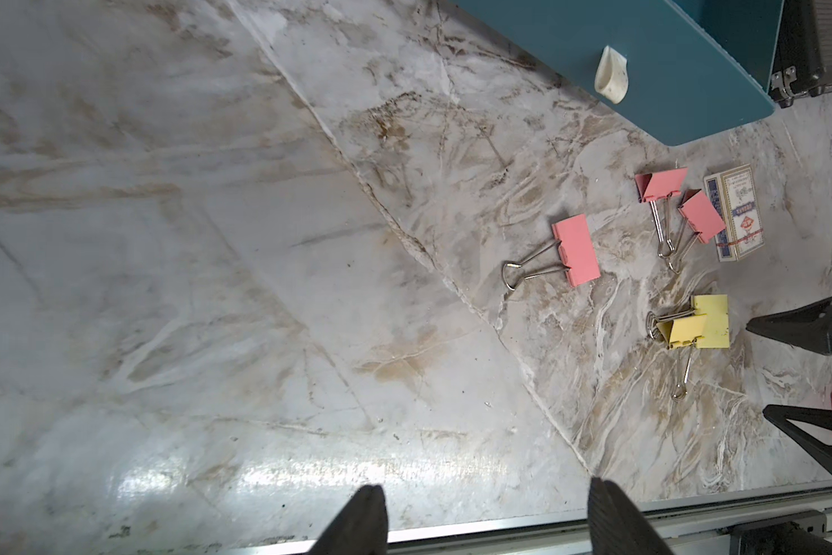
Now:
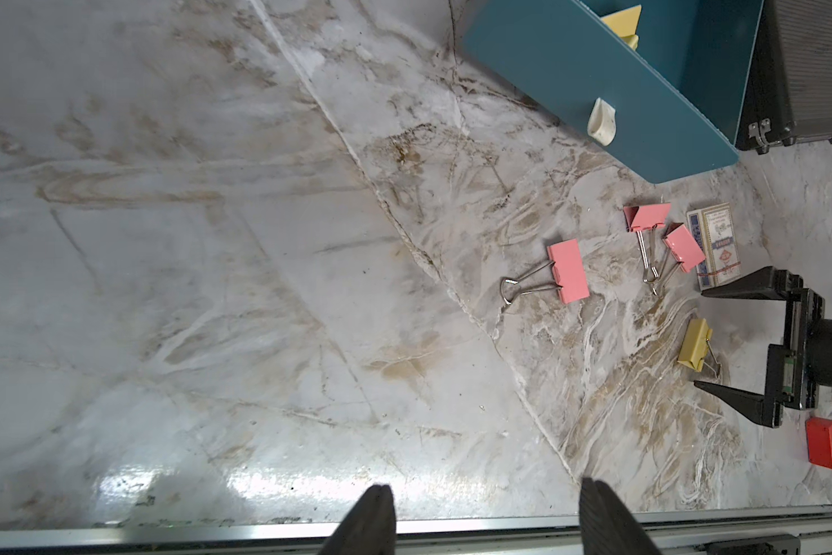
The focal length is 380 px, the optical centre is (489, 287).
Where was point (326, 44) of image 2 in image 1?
[288, 3]
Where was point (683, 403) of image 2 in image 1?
[703, 384]
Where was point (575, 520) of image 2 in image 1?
[588, 518]
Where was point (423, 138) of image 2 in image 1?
[407, 109]
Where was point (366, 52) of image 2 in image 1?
[335, 11]
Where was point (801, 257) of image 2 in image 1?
[826, 219]
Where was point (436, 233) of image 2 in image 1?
[428, 216]
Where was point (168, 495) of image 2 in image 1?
[144, 524]
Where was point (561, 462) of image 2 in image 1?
[575, 455]
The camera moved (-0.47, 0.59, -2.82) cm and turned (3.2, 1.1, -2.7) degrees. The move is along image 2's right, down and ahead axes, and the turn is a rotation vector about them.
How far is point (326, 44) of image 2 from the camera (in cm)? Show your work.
In image 1: (288, 3)
Lens distortion: small, but non-square pixels can throw off triangulation
Depth by eye ≈ 25.8 cm
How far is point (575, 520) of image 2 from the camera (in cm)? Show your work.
In image 1: (588, 518)
Lens distortion: small, but non-square pixels can throw off triangulation
Depth by eye ≈ 34.4 cm
